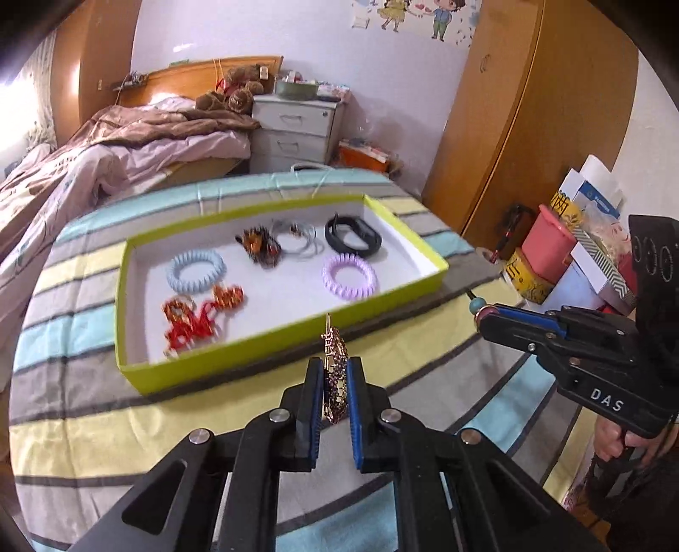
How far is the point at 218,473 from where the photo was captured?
0.201 feet

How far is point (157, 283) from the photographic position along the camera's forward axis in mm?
196

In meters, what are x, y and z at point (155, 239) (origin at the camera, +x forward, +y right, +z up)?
(0.206, -0.177, 0.056)

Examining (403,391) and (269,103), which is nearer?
(403,391)

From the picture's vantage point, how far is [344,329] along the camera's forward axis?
206 mm

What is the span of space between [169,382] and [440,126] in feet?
5.718

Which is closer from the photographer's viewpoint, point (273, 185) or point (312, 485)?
point (312, 485)

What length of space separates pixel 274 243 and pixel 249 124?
3.528ft

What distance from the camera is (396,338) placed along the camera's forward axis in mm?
210

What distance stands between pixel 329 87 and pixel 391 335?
147.0 centimetres

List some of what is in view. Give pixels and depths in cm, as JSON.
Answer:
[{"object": "lime-green tray", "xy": [236, 351], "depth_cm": 15.0}, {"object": "purple beaded hair clip", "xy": [334, 382], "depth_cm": 11.5}]

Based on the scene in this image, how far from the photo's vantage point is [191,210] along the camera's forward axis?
28.4cm

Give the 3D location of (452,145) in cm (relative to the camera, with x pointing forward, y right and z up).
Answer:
(110.0, 60.2, 79.1)

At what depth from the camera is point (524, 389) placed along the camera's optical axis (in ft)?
0.621

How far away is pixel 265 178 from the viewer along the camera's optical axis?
367 mm

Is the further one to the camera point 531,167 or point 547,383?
point 531,167

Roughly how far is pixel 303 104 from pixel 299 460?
1.245 m

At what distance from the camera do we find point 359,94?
1197 millimetres
